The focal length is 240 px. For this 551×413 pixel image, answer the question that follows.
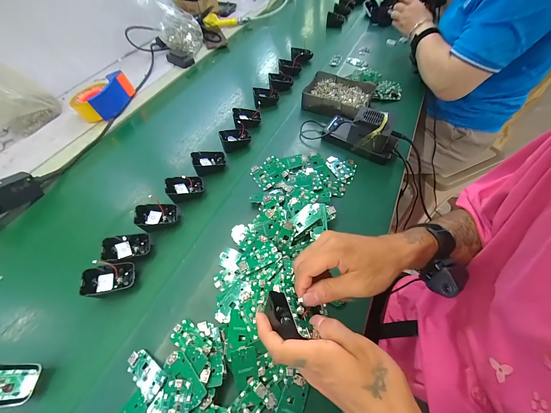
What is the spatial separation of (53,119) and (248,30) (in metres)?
0.749

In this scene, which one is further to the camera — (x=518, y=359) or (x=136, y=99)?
(x=136, y=99)

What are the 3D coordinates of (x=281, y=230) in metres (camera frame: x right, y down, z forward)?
(0.010, 0.040, 0.392)

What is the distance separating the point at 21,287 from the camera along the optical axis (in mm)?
531

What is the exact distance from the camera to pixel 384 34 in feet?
2.902

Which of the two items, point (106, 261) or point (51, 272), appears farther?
point (51, 272)

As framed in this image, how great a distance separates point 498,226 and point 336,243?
8.48 inches

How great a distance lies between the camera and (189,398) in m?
0.273

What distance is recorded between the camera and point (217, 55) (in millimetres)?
864

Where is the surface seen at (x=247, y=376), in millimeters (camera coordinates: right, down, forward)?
(-35, 215, 299)

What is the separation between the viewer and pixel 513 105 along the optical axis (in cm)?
62.8

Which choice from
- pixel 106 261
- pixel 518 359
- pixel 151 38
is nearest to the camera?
pixel 518 359

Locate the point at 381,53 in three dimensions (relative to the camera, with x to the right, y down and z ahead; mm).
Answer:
(424, -613, 947)

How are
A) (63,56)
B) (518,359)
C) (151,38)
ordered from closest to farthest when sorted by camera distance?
(518,359) → (151,38) → (63,56)

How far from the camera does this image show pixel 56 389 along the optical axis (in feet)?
1.049

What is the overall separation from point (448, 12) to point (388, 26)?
289 millimetres

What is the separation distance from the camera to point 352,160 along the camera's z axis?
1.660 ft

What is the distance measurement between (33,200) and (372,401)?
2.205 ft

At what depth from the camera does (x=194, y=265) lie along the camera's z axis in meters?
0.398

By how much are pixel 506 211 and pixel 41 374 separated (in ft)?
2.063

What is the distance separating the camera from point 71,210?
0.560m

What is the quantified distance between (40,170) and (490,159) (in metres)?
1.311
